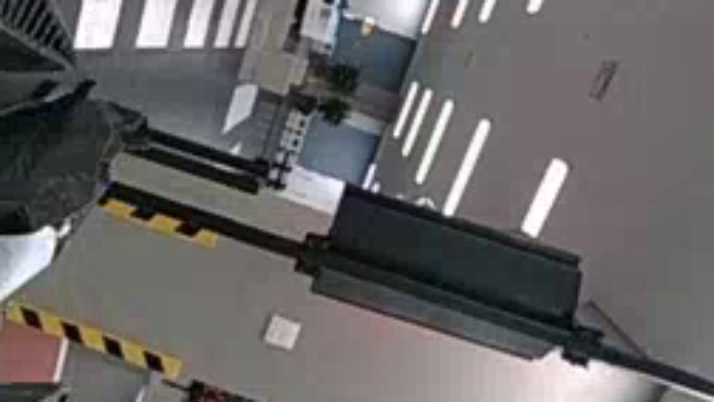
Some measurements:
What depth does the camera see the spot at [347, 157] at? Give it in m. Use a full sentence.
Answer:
The camera is separated from the spot at [347, 157] by 10.2 meters.
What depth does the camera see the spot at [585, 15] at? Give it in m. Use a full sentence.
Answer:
The camera is separated from the spot at [585, 15] by 4.9 meters.
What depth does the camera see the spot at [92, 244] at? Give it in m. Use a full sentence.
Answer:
The camera is separated from the spot at [92, 244] by 2.3 meters.
